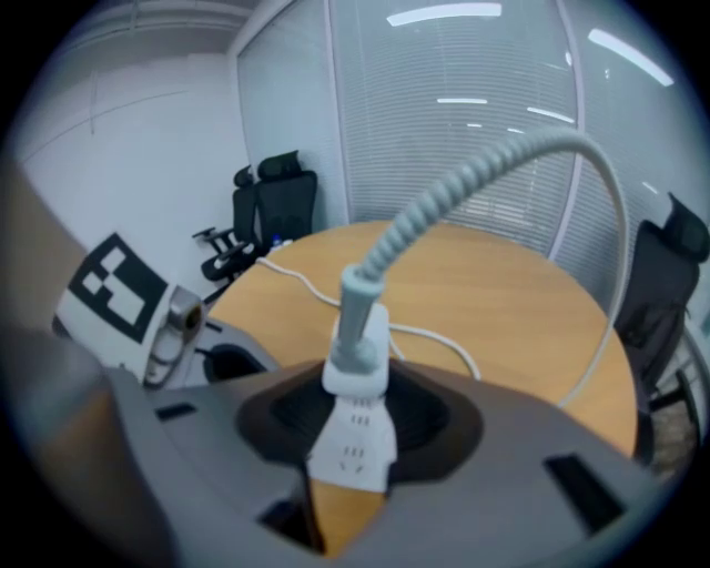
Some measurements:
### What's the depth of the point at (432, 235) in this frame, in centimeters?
56.3 cm

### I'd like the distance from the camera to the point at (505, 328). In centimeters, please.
21.9 cm

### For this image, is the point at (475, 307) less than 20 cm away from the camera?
no

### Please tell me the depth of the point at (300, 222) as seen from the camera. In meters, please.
0.996 m

